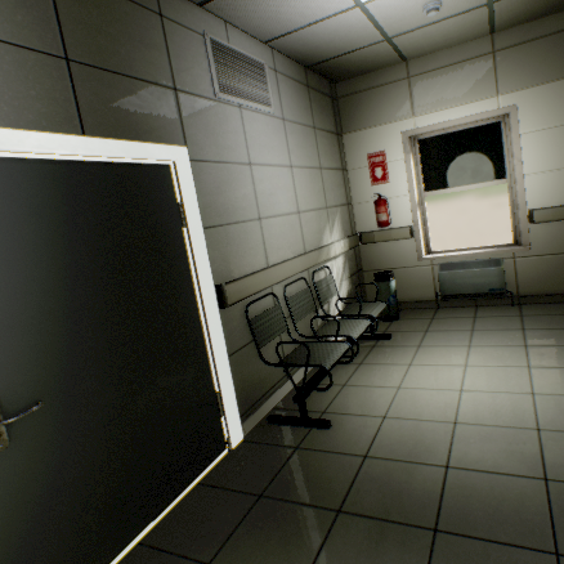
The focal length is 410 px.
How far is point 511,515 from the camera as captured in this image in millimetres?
2023

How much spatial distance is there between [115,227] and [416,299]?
4.54 metres

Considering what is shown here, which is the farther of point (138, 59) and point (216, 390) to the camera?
point (216, 390)

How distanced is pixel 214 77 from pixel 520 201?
391 centimetres

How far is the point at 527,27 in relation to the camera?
14.8ft

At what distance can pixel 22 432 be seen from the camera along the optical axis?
184 centimetres

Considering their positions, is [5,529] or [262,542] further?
[262,542]

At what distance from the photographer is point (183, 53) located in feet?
9.63

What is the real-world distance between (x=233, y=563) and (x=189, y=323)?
136 cm

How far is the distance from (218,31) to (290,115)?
4.09 ft

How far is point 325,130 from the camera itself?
523 centimetres

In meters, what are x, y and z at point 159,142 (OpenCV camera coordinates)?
(-0.80, -0.91, 2.67)

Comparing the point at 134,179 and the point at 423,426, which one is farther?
the point at 423,426

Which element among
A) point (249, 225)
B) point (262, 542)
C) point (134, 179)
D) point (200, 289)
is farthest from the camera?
point (249, 225)

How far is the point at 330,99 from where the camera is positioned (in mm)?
5478

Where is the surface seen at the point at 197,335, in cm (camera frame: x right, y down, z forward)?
(-57, 36, 285)

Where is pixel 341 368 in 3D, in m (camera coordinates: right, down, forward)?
(0.61, 0.87, 4.19)

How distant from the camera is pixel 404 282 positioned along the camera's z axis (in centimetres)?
584

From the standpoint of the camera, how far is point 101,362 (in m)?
2.19

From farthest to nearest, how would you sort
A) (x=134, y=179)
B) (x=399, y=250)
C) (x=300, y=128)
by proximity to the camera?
1. (x=399, y=250)
2. (x=300, y=128)
3. (x=134, y=179)

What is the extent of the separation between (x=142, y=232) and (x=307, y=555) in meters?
1.93

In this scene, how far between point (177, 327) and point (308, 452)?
1235 mm

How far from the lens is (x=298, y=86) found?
460cm
